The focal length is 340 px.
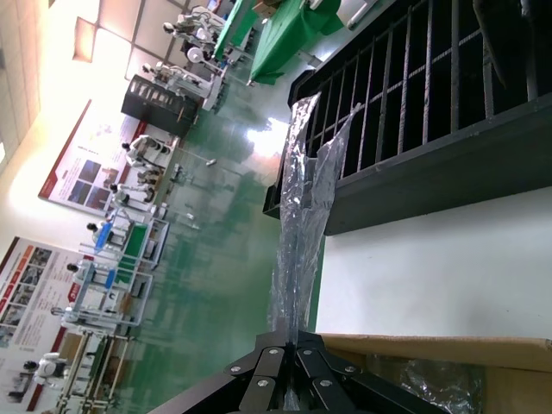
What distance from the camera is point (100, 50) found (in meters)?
6.969

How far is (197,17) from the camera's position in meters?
5.589

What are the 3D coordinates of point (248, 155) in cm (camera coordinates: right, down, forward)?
(-29.1, -58.1, 397.0)

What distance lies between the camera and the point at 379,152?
1.586ft

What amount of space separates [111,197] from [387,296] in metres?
7.206

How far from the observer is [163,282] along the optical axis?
5513 mm

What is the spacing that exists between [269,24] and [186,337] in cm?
315.2

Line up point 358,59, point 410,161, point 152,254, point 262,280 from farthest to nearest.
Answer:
point 152,254
point 262,280
point 358,59
point 410,161

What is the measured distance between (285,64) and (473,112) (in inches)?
70.46

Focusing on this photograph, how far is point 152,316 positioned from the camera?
5335mm

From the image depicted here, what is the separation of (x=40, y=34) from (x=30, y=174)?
2.547 meters

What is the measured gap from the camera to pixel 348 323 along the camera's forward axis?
1.939ft

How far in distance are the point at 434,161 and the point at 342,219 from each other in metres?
0.241

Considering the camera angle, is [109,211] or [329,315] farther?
[109,211]

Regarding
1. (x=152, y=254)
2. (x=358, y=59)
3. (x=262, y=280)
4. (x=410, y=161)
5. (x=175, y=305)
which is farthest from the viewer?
(x=152, y=254)

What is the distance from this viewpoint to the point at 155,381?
401.4cm

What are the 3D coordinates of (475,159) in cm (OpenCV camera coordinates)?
(23.1, -5.3, 38.4)

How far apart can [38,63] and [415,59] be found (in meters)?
7.519

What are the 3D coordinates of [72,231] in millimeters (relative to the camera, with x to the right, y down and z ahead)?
(-3871, 503, 6444)

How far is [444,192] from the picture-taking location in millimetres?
463

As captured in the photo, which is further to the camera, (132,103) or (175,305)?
(132,103)

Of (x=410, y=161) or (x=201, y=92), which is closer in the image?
(x=410, y=161)

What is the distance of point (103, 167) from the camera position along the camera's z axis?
22.771 ft
